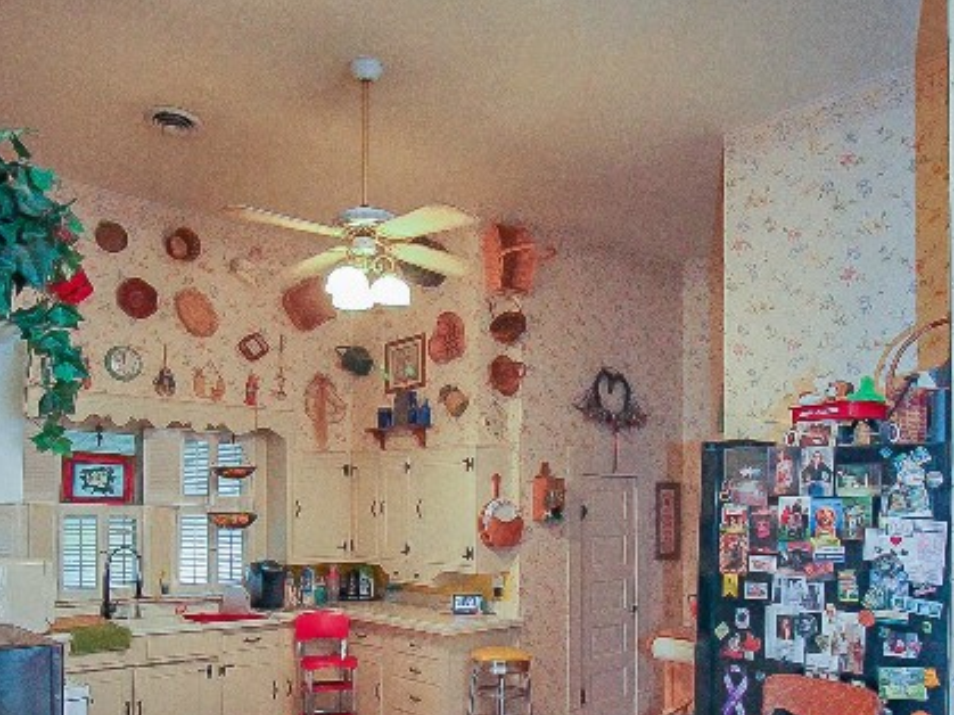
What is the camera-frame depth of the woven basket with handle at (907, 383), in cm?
266.4
